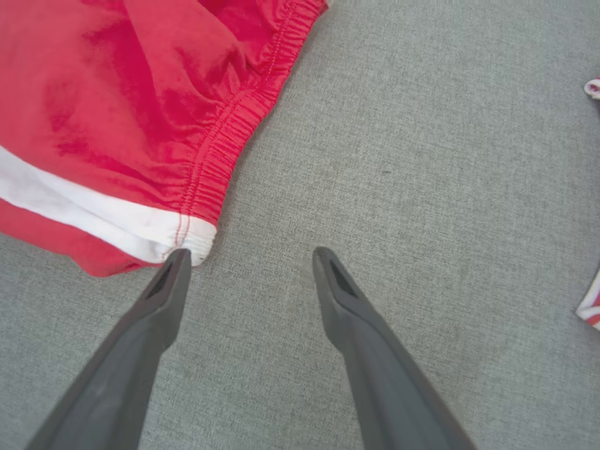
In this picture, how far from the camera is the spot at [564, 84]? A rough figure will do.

199 millimeters.

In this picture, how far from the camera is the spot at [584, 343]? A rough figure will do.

153 millimeters.

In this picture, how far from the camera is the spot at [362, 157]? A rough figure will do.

163 millimeters.

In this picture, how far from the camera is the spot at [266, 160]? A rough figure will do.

156 millimeters.

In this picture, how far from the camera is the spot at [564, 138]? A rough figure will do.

184 millimeters.

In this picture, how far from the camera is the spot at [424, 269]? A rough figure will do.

153 millimeters.

